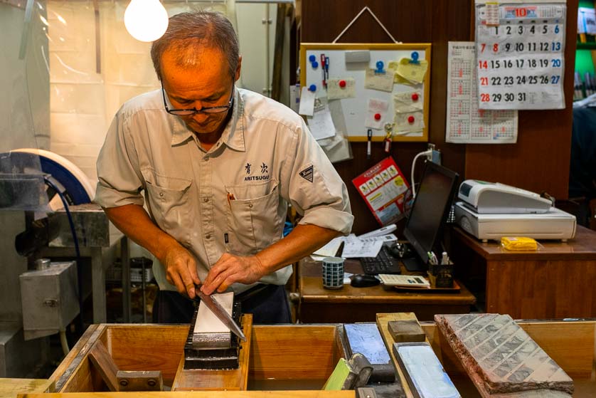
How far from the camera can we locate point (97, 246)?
275 centimetres

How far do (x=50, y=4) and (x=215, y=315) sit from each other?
2513 millimetres

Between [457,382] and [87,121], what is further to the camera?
[87,121]

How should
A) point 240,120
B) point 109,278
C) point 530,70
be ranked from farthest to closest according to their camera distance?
point 109,278 > point 530,70 > point 240,120

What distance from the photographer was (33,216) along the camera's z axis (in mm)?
2441

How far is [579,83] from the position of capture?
196 inches

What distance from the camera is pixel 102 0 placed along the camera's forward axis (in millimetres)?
3102

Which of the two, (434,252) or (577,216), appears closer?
(434,252)

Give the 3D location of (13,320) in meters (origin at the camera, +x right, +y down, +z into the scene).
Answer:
(-1.22, 0.52, 2.51)

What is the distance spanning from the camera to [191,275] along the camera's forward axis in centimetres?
140

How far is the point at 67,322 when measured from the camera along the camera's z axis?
2609 millimetres

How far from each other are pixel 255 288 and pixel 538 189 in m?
1.91

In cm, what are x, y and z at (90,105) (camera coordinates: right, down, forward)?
(-115, -51, 324)

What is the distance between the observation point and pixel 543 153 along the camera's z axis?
301cm

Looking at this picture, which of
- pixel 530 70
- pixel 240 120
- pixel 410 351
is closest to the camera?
pixel 410 351

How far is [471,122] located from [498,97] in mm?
172

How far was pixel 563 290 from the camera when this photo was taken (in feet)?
7.73

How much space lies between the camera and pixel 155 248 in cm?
158

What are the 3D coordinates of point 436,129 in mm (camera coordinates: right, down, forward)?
(723, -364, 3064)

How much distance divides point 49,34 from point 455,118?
2182 millimetres

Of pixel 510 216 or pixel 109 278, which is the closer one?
pixel 510 216

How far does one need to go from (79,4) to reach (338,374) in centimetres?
273

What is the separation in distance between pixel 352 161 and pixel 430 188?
626mm
